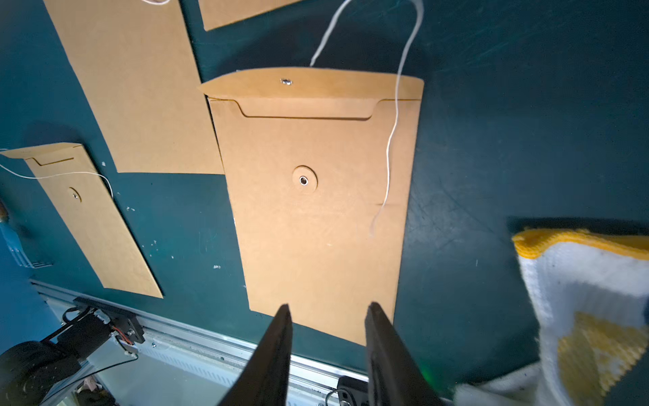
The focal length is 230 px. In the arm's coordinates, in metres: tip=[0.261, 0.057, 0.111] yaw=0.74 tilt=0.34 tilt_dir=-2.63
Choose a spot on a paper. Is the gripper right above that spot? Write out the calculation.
Paper: at (309, 129)
Spot straight below the gripper: (368, 208)
Error right in the image ≈ -0.050 m
Error up in the image ≈ 0.056 m
Image right, in the arm's axes = (cos(yaw), sin(yaw)) = (cos(0.74), sin(0.74)) = (0.738, 0.674)
Image up, in the arm's axes = (-sin(yaw), cos(yaw)) = (-0.674, 0.738)
Move = error right × image right + error up × image up = -0.050 × (0.738, 0.674) + 0.056 × (-0.674, 0.738) = (-0.075, 0.008) m
Target = tip + move = (0.261, 0.057) + (-0.075, 0.008) = (0.186, 0.065) m
Distance to move = √((-0.075)² + 0.008²) = 0.075 m
Lined up (within 0.02 m)? 0.075 ≥ 0.02, so no
